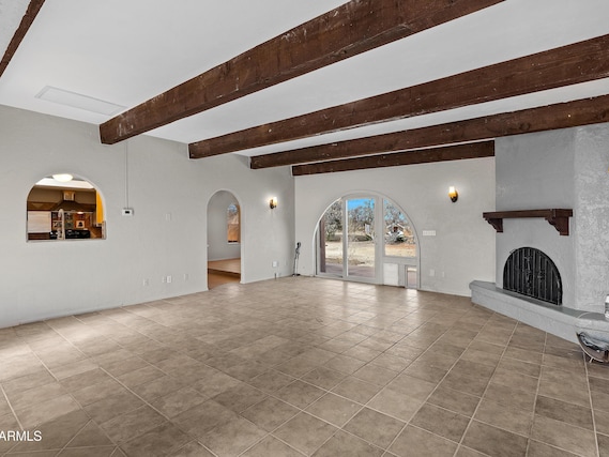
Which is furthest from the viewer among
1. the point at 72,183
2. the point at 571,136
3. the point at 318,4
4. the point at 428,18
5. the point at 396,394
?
the point at 72,183

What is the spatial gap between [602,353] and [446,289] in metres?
3.48

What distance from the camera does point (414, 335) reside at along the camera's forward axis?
4.22 metres

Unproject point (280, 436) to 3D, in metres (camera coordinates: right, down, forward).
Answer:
(-0.16, 1.45, 2.24)

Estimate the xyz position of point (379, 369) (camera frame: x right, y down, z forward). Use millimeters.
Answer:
(761, 1433, 3243)

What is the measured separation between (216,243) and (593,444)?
10773 millimetres

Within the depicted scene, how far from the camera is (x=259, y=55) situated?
2.80m

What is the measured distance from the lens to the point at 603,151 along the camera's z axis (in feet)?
13.1

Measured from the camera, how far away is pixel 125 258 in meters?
5.74

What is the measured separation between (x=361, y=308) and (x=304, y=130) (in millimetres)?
3126

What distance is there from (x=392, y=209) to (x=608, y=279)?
4142 mm

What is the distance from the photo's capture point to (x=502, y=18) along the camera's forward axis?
2.44m

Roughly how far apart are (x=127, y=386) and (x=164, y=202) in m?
4.00

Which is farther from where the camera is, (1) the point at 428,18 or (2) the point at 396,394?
(2) the point at 396,394

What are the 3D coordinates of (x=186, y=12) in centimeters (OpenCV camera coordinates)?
(-87, -160, 239)

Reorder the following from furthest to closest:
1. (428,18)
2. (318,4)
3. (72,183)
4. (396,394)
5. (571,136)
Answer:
1. (72,183)
2. (571,136)
3. (396,394)
4. (318,4)
5. (428,18)

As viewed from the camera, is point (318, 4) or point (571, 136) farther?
point (571, 136)

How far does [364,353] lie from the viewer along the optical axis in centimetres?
364

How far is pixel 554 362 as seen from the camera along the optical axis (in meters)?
3.39

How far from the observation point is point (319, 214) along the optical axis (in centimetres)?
879

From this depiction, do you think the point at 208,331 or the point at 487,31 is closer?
the point at 487,31

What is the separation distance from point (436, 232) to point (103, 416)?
635 centimetres

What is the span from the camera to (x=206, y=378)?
10.2ft
